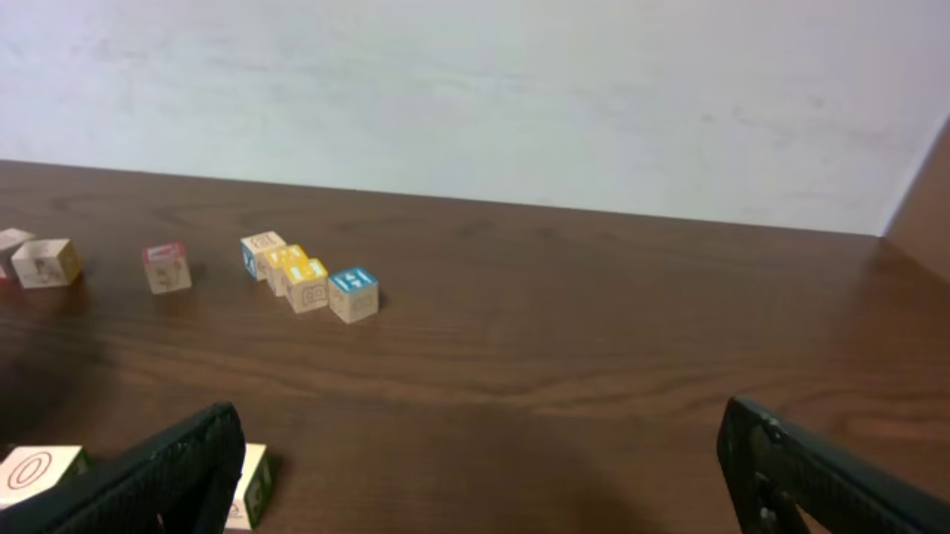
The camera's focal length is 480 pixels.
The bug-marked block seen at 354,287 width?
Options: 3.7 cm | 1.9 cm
3.7 cm
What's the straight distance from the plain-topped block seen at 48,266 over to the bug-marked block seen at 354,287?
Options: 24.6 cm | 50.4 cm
24.6 cm
